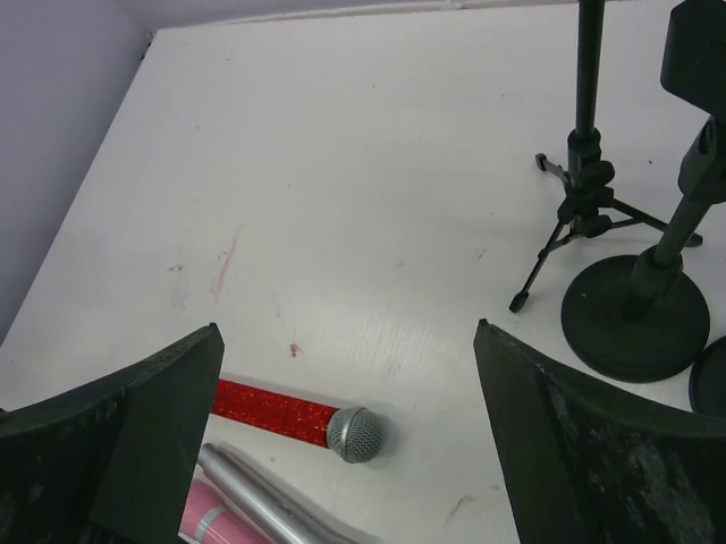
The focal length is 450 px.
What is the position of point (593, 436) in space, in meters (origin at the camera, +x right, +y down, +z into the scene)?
(0.037, 0.027, 0.073)

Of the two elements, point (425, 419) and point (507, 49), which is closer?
point (425, 419)

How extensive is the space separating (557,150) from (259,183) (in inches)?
14.72

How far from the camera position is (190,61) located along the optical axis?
761 mm

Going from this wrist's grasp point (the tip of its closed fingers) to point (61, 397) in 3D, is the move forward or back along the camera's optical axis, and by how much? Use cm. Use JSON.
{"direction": "back", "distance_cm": 6.1}

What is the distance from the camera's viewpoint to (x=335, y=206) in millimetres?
544

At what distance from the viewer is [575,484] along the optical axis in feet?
0.259

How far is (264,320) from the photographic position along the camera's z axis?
53.2 cm

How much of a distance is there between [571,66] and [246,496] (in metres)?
0.564

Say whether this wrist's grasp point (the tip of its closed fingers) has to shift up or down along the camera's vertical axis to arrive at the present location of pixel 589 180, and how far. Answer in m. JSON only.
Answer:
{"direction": "up", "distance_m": 0.082}

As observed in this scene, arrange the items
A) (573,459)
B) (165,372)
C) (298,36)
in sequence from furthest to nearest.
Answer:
(298,36)
(165,372)
(573,459)

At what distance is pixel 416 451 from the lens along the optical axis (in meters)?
0.418

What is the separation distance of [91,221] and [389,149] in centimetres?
52.2

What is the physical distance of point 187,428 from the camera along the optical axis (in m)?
0.119

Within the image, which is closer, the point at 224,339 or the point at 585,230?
the point at 585,230

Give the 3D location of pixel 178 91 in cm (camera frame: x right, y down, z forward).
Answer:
(-31.7, -31.0, 74.7)

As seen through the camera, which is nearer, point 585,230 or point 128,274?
point 585,230

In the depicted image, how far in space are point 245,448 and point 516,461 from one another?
0.439 meters

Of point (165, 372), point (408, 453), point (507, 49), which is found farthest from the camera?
point (507, 49)

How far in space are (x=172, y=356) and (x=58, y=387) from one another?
67.1 centimetres

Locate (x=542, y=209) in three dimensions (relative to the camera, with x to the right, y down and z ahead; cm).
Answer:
(17.6, -6.5, 44.2)

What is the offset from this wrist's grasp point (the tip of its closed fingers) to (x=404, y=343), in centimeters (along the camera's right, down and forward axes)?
(4.5, 5.1, 30.6)

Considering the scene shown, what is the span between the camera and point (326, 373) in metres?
0.479

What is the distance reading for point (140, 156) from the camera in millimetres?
731

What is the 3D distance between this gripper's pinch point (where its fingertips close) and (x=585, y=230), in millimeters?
277

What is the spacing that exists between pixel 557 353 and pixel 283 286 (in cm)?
31.0

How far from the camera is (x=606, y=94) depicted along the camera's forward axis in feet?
1.489
